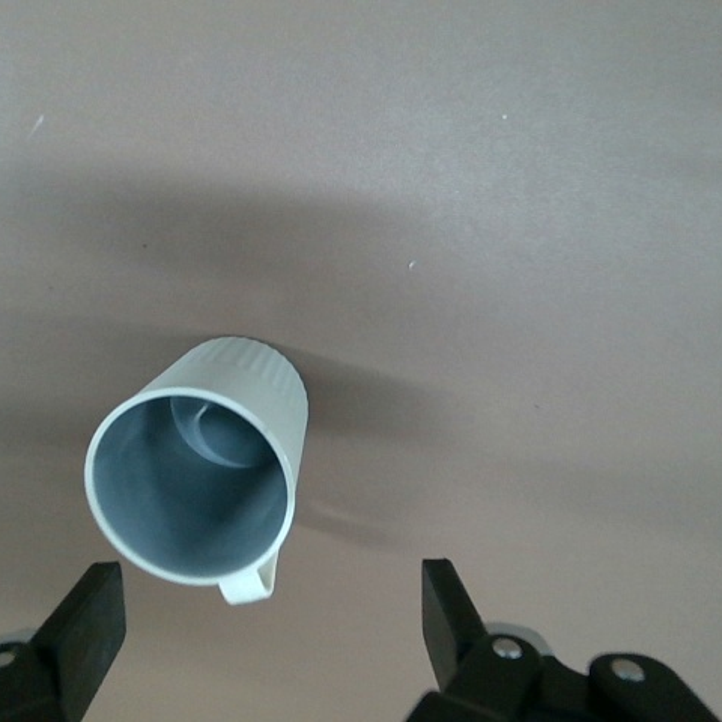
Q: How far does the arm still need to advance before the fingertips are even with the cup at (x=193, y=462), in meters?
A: 0.141 m.
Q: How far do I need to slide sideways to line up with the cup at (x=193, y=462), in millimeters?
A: Left 50 mm.
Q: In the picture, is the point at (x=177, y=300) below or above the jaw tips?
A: Above.
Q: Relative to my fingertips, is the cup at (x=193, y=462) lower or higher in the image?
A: Higher.
